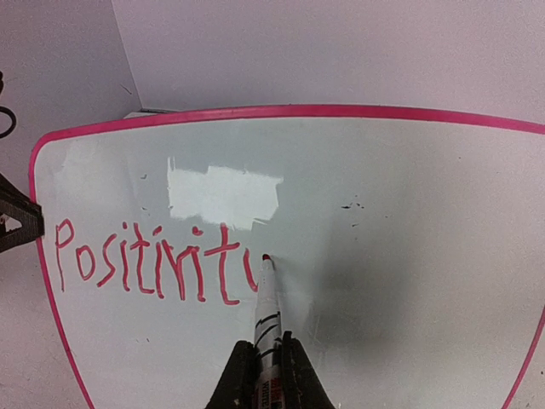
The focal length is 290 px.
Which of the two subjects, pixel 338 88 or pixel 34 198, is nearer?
pixel 34 198

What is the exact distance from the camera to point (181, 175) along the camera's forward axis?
0.455 feet

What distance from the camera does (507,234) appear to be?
12.3cm

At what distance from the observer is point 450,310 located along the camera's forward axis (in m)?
0.133

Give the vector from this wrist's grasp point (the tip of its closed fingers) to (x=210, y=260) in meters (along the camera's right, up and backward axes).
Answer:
(-0.030, 0.023, -0.051)

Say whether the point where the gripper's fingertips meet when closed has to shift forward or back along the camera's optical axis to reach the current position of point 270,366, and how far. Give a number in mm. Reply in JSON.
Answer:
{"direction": "back", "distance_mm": 17}

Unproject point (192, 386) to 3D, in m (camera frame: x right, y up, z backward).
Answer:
(-0.047, -0.116, -0.159)

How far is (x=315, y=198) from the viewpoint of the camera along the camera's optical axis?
0.134 metres

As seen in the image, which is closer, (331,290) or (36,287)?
(331,290)

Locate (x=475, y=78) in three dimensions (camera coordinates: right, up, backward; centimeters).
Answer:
(35.4, 21.4, -37.8)

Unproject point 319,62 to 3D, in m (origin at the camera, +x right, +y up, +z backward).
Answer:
(0.102, 0.272, -0.510)

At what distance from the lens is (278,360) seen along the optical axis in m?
0.079

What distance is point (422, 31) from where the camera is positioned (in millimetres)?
375

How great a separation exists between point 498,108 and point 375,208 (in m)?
0.471

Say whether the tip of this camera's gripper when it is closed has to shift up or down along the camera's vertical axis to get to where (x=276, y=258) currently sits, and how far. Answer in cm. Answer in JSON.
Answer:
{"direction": "up", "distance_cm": 2.5}

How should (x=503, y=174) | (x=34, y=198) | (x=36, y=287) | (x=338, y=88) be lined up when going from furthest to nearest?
(x=338, y=88) → (x=36, y=287) → (x=34, y=198) → (x=503, y=174)

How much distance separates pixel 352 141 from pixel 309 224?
0.044 meters

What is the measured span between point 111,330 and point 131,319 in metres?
0.022

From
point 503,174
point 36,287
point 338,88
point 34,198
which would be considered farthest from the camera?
point 338,88

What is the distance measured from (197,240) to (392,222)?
95 mm

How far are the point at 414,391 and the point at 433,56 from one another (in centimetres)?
48.3

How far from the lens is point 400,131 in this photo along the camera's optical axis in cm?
12.4

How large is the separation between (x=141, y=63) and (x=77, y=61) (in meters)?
0.188

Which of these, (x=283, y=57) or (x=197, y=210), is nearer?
(x=197, y=210)

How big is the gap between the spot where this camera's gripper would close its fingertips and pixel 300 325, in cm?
5.4

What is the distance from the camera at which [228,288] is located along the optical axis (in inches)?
5.74

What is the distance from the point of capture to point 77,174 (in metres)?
0.146
